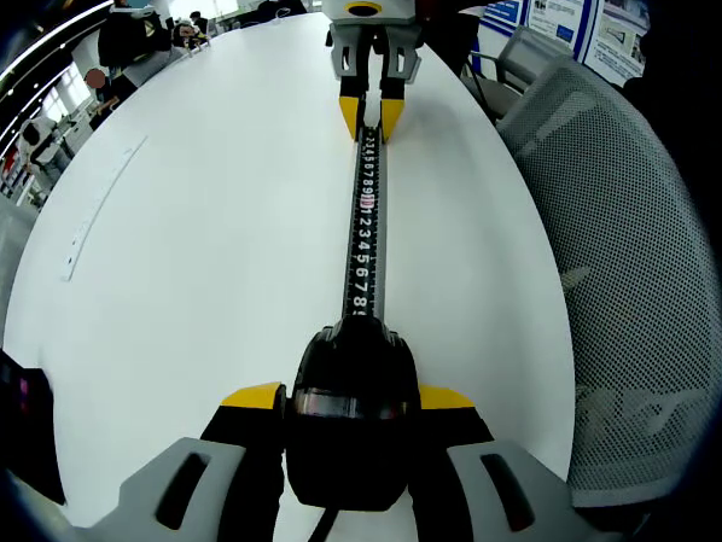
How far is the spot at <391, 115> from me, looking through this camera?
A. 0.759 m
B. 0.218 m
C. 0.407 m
B
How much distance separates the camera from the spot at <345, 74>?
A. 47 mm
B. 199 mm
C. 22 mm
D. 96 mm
B
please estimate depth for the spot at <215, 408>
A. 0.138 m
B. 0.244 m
A
